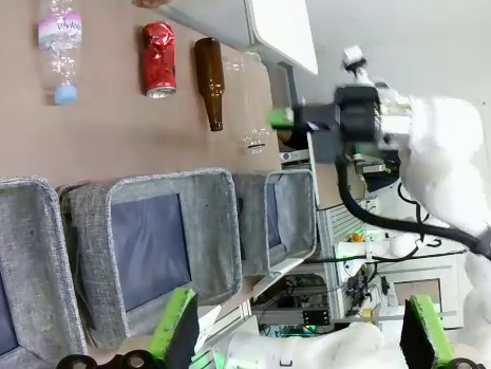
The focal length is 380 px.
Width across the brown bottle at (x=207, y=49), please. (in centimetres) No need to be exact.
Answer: It's about 5 cm across.
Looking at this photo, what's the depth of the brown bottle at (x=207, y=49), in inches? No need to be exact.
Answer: 29 in, roughly.
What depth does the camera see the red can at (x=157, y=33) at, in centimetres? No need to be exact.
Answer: 58 cm.
